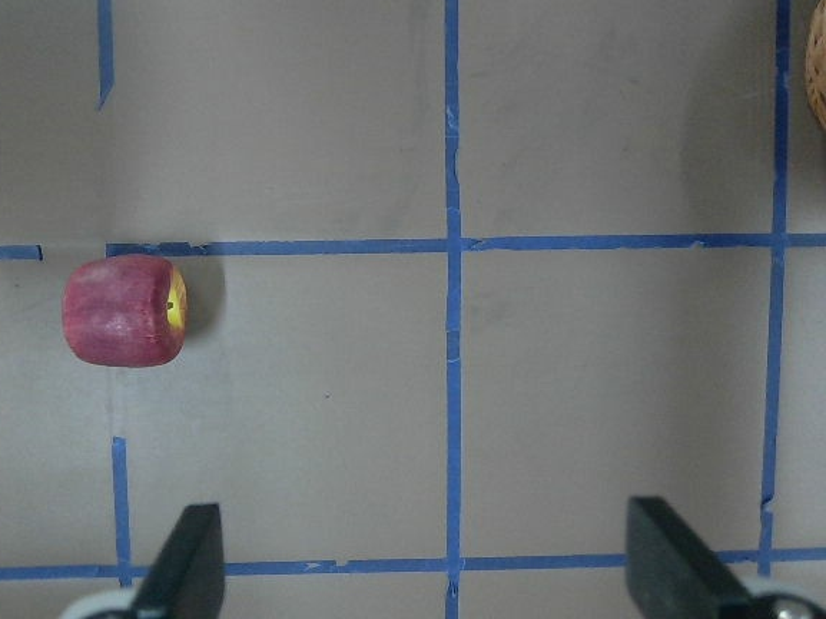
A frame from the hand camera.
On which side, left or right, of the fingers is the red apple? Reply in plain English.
The lateral correction needed for the red apple is to the left.
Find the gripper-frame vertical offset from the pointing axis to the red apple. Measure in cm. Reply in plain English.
In the wrist view, the vertical jog that puts the tool tip in line with the red apple is 1.2 cm up.
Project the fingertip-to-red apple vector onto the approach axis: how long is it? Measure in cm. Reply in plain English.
The approach depth from the fingertips to the red apple is about 25.4 cm.
